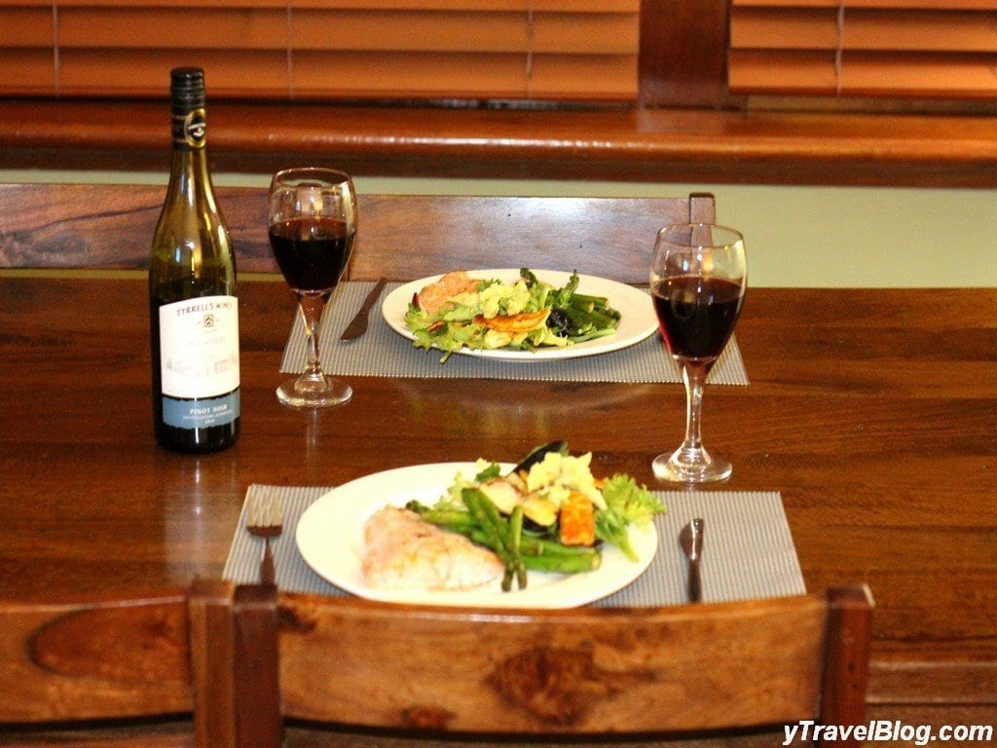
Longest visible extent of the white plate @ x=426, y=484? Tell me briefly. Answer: around 0.24 m
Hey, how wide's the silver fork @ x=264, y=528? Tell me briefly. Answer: Maybe 0.03 m.
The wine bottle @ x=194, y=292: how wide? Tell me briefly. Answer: 0.07 m wide.
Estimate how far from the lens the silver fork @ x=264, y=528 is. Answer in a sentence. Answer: I'd say 1.52 m.
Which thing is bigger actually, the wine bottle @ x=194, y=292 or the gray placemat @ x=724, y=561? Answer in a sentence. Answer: The bigger one is the gray placemat.
